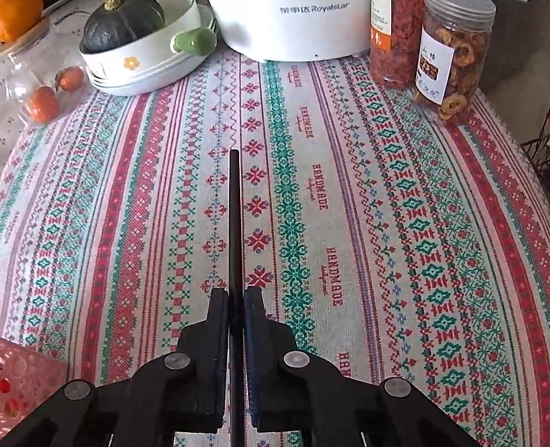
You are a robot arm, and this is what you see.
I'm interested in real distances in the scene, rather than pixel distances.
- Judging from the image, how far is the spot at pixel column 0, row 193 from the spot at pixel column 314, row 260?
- Approximately 0.365 m
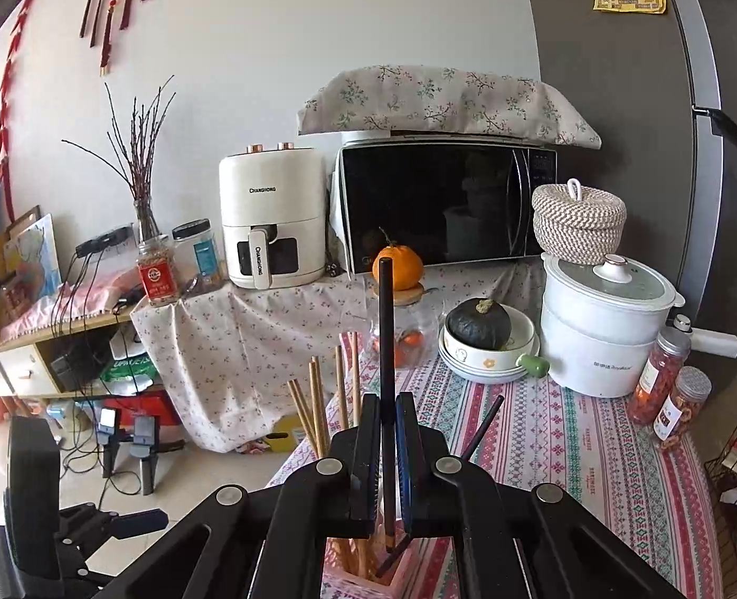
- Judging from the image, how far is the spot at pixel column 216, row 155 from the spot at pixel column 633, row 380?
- Approximately 1.035 m
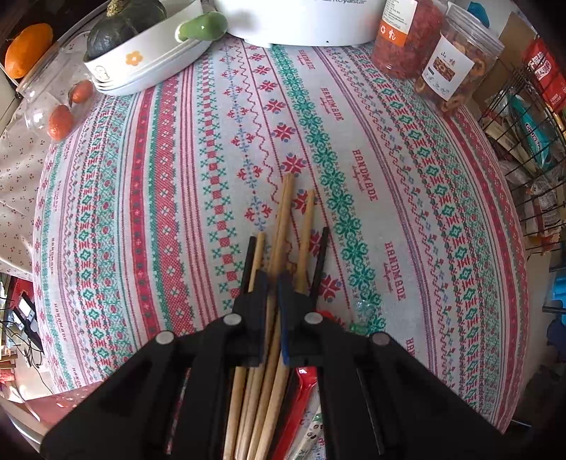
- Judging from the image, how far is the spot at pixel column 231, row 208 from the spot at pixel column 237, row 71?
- Approximately 0.145 m
